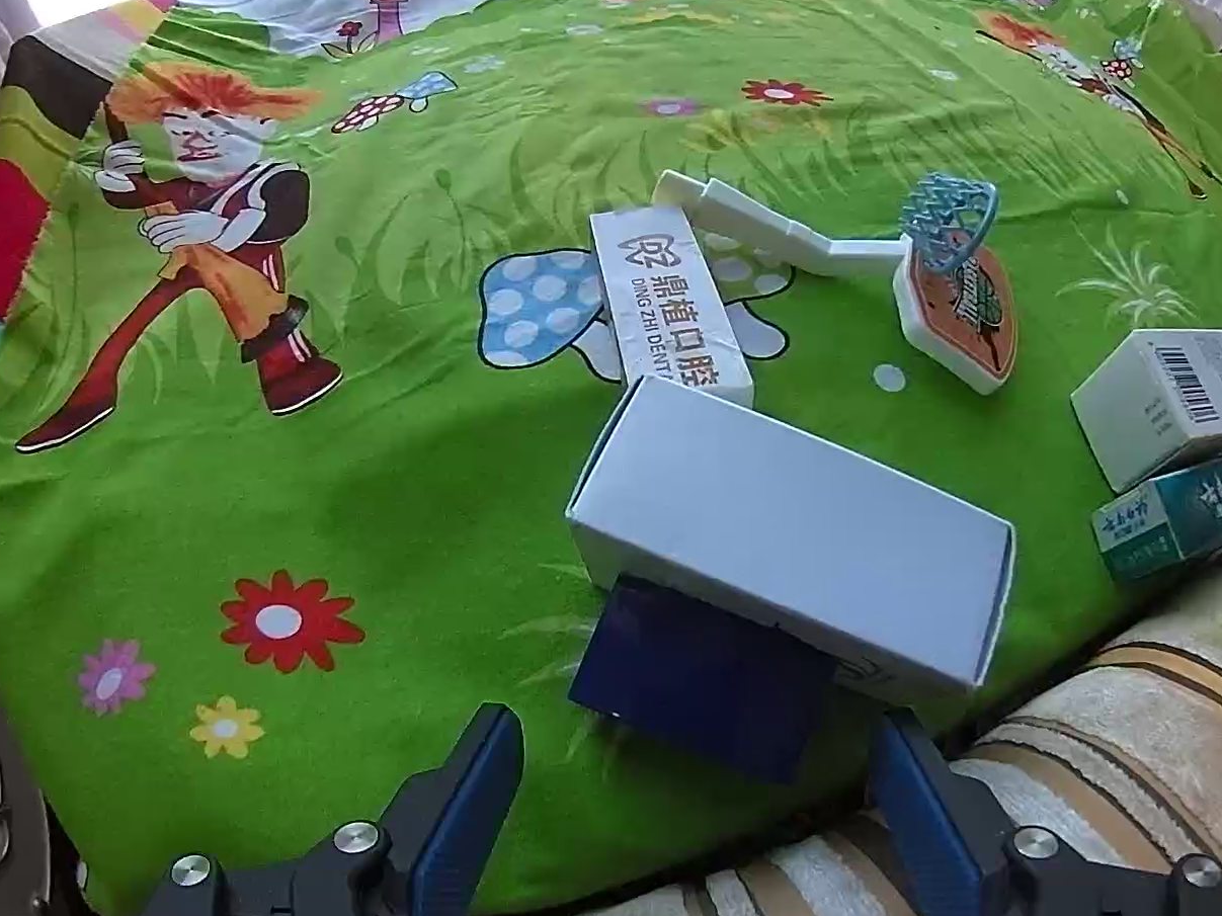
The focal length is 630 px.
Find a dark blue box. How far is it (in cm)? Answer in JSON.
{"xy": [705, 690], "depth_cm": 11.8}
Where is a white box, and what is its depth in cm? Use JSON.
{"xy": [786, 538], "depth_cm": 11.2}
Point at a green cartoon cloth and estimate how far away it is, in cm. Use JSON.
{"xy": [401, 478], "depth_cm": 15.2}
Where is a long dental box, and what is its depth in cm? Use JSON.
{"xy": [669, 306], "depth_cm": 15.6}
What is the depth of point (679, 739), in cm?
11.7
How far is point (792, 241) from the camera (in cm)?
17.8
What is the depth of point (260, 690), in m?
0.116
